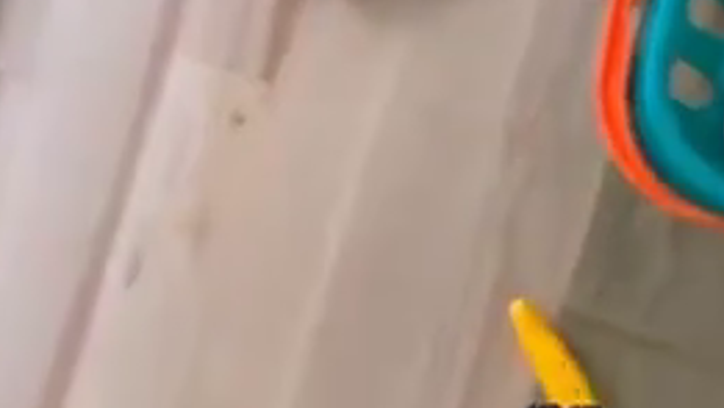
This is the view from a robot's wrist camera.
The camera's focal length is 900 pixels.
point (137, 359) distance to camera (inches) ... 14.2
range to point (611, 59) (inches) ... 10.1
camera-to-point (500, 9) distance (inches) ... 13.5
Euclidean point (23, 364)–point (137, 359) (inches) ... 1.8
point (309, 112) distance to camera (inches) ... 13.9
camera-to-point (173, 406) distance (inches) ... 14.0
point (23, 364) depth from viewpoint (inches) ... 14.5
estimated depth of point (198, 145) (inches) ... 14.2
